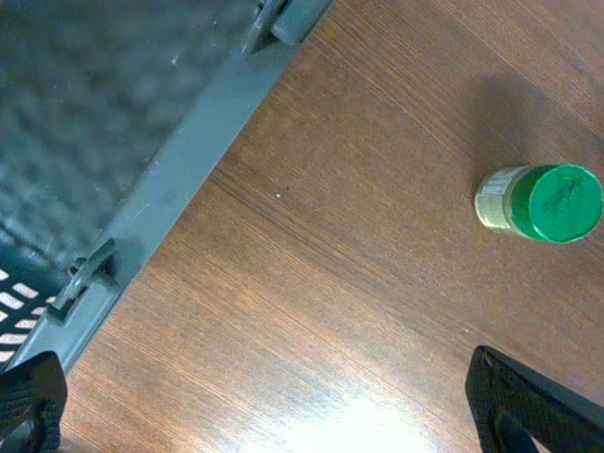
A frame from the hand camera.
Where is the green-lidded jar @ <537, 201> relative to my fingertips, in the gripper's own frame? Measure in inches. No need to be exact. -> 9 in right, 2 in down, 10 in forward
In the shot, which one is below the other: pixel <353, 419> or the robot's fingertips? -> pixel <353, 419>
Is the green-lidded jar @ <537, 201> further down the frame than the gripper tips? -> no
